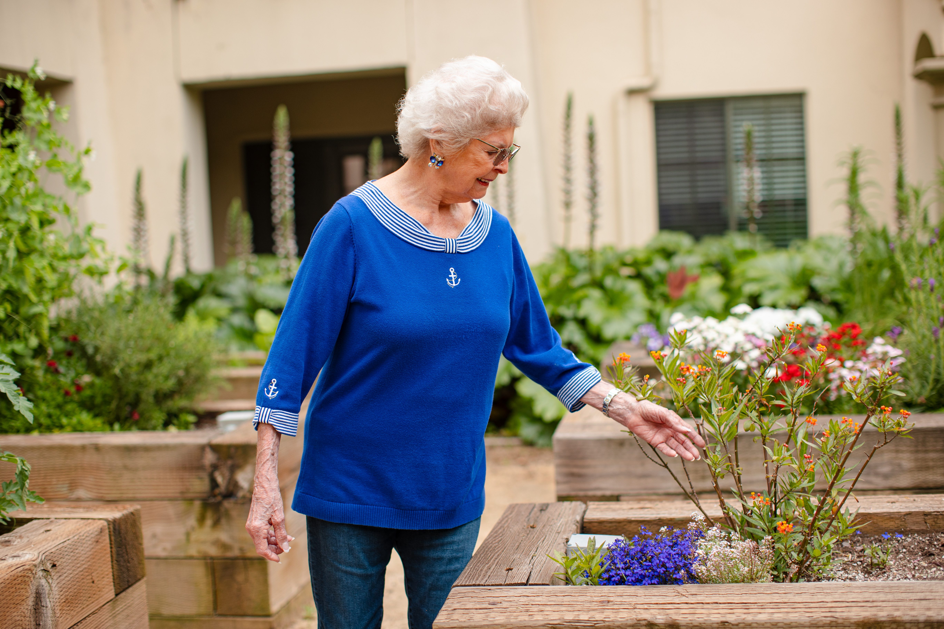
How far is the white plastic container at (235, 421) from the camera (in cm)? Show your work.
Opposite edges: (216, 423), (253, 416)
Physical size ≈ 15.6 cm
Size in the image = √((253 - 216)² + (423 - 416)²) = 38 px
Focal length ≈ 770 px
Distance = focal length · physical size / size in the image = 770 · 15.6 / 38 = 316.1 cm
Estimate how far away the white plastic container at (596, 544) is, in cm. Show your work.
Opposite edges: (566, 545), (623, 539)
Physical size ≈ 13.0 cm
Size in the image = √((623 - 566)² + (545 - 539)²) = 57 px
Distance = focal length · physical size / size in the image = 770 · 13.0 / 57 = 175.6 cm
